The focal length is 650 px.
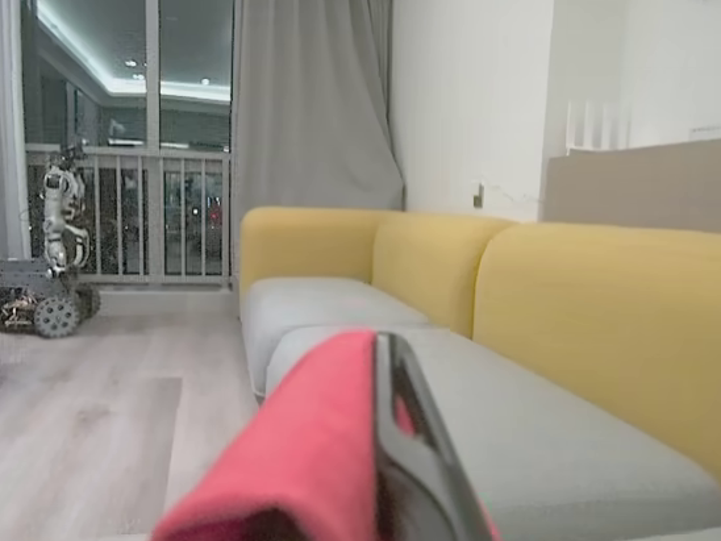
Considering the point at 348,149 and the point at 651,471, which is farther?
the point at 348,149

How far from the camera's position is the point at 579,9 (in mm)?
2125

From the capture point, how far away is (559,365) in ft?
4.731

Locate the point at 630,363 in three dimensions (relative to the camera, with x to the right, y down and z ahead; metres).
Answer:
(0.493, 0.171, 1.198)

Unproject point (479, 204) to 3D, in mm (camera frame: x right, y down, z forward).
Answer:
(481, -262, 2629)

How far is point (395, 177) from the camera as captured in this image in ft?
12.227

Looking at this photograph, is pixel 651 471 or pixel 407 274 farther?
pixel 407 274

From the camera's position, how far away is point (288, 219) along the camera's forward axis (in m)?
2.990

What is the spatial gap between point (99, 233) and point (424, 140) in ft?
6.588

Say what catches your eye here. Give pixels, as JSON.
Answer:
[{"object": "jersey", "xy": [311, 440]}]

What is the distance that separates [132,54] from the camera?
12.648ft

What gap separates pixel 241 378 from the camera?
257.3 cm

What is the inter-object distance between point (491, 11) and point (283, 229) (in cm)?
128.2

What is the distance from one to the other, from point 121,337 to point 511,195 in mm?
1962

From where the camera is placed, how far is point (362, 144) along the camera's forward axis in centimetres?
374.0

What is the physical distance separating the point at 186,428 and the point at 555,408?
124.9cm

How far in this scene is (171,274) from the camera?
3978 millimetres

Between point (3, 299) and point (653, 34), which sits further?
point (3, 299)
